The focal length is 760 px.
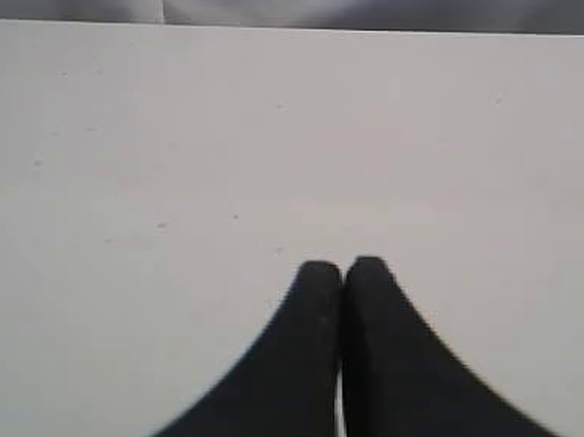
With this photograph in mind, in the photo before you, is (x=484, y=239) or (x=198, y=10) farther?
(x=198, y=10)

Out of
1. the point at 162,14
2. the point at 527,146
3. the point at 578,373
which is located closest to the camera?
the point at 578,373

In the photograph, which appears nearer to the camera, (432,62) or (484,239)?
(484,239)

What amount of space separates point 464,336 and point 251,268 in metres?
0.119

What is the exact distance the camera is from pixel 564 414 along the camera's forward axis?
33.4 cm

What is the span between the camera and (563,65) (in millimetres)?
598

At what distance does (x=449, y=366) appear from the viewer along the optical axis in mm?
85

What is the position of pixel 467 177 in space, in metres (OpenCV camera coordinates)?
(0.112, -0.026, 0.478)

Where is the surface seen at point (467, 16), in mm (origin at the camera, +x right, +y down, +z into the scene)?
(205, -236, 858)

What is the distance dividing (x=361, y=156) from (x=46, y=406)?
0.247 m

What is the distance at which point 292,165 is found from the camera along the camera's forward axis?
496mm

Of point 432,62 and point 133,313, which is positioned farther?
point 432,62

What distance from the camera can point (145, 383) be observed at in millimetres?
358

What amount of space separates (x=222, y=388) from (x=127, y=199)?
1.322 ft

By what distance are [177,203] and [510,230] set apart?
19.9 cm

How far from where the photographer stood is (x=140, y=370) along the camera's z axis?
0.365m

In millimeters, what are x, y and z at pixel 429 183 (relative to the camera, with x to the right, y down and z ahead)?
(86, -22, 473)

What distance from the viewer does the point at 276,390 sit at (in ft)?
0.262

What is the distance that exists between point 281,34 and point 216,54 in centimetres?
6.7

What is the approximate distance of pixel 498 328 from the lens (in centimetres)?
37.5

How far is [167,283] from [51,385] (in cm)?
7.7

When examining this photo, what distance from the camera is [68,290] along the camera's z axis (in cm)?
41.1

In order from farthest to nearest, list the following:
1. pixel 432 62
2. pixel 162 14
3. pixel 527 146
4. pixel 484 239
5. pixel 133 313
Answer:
pixel 162 14 → pixel 432 62 → pixel 527 146 → pixel 484 239 → pixel 133 313
